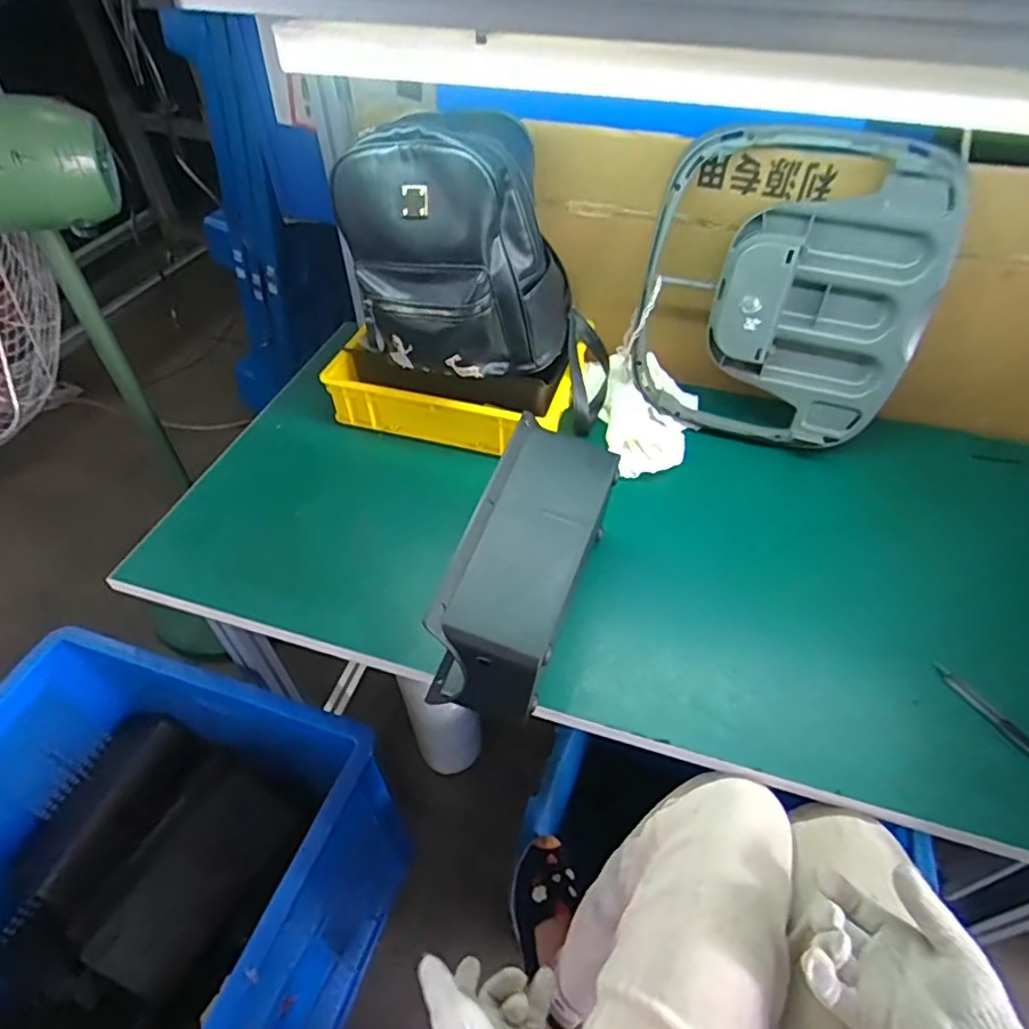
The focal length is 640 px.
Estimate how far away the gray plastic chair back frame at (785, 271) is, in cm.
80.6
